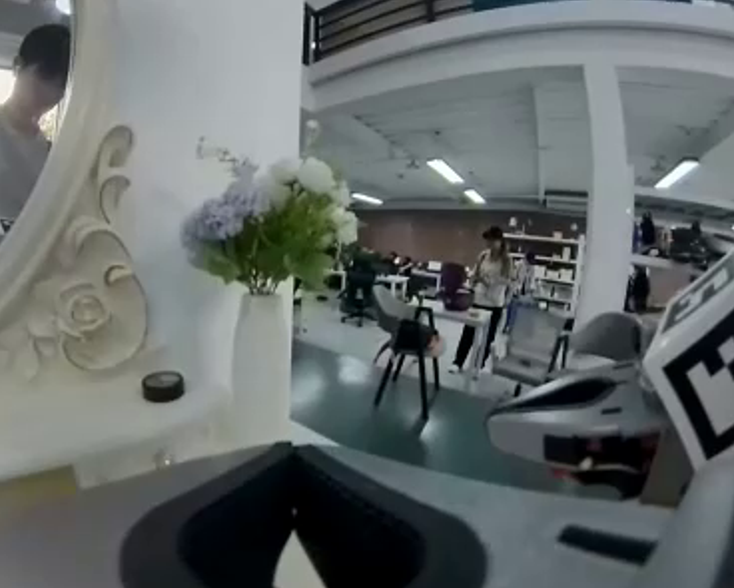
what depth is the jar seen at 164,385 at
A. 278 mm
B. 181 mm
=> A
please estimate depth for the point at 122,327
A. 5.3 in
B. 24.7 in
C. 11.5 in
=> C
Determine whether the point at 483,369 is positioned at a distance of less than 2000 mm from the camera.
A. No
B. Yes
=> A
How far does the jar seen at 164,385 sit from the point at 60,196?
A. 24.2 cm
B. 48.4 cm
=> A
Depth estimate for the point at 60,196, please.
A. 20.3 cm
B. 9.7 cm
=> A
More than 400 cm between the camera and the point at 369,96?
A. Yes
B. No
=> B
